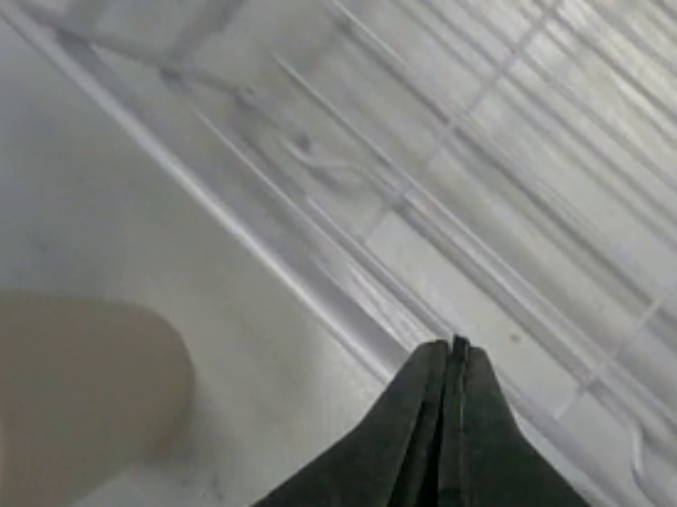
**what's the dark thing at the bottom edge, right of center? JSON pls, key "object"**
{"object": "gripper fingers"}

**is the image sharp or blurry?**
It's blurry, with soft edges and little fine detail.

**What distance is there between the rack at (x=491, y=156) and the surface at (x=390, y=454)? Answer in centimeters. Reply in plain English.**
Between the rack at (x=491, y=156) and the surface at (x=390, y=454), the distance is 25.4 cm.

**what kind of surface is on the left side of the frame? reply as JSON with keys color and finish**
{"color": "light grey", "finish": "smooth"}

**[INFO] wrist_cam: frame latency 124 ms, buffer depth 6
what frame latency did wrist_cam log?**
The logged frame latency was 124 ms.

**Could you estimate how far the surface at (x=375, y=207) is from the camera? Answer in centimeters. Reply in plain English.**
In camera coordinates, the surface at (x=375, y=207) has a depth of 35.6 cm.

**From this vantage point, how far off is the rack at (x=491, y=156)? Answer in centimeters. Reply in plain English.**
The rack at (x=491, y=156) appears at a camera distance of 34.2 cm.

